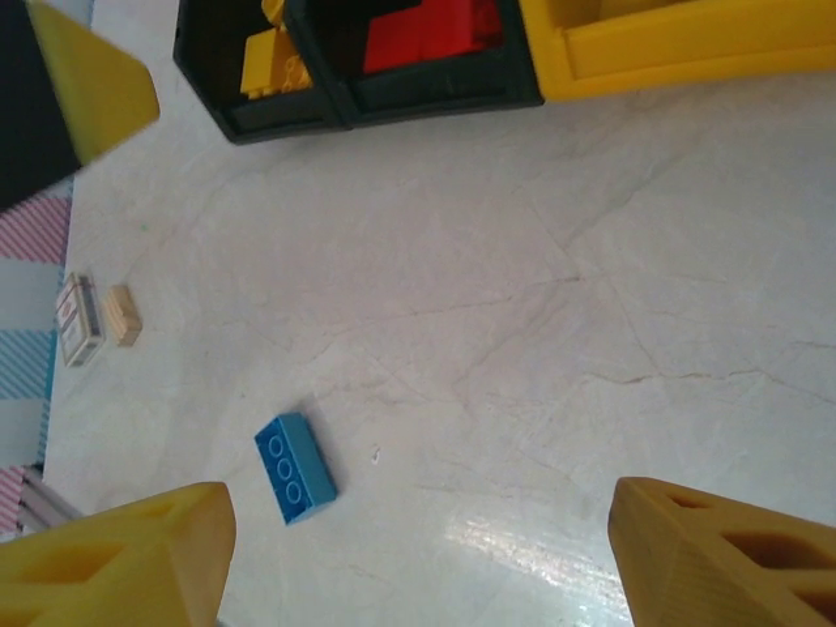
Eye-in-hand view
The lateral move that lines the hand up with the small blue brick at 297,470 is 0.075 m to the left.
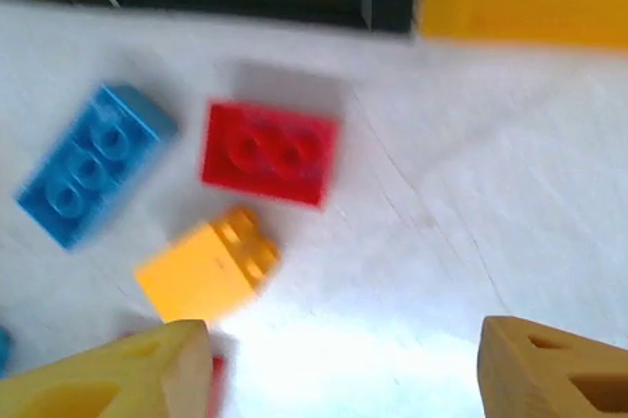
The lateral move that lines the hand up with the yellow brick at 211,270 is 0.047 m to the left.
